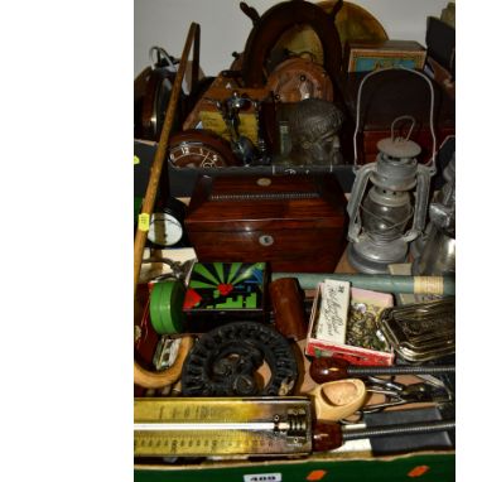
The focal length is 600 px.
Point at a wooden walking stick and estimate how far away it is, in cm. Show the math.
Position in the image: (141, 230)
Edges: (149, 386), (192, 23)
Size in pixels = sqrt((192 - 149)^2 + (386 - 23)^2) = 366 px
True size ≈ 61.9 cm
Depth = focal length * true size / size in pixels = 600 * 61.9 / 366 = 101.5 cm
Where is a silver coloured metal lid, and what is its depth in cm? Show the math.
Position in the image: (399, 148)
Edges: (377, 144), (419, 150)
Size in pixels = sqrt((419 - 377)^2 + (150 - 144)^2) = 42 px
True size ≈ 8.1 cm
Depth = focal length * true size / size in pixels = 600 * 8.1 / 42 = 115.7 cm
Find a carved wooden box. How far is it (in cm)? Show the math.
Position in the image: (269, 221)
Edges: (187, 216), (346, 225)
Size in pixels = sqrt((346 - 187)^2 + (225 - 216)^2) = 159 px
True size ≈ 32.1 cm
Depth = focal length * true size / size in pixels = 600 * 32.1 / 159 = 121.1 cm
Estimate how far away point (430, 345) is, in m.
1.06
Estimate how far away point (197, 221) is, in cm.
116.4
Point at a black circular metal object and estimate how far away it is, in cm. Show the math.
Position in the image: (239, 362)
Edges: (183, 367), (294, 357)
Size in pixels = sqrt((294 - 183)^2 + (367 - 357)^2) = 111 px
True size ≈ 19.1 cm
Depth = focal length * true size / size in pixels = 600 * 19.1 / 111 = 103.2 cm
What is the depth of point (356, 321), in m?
1.13
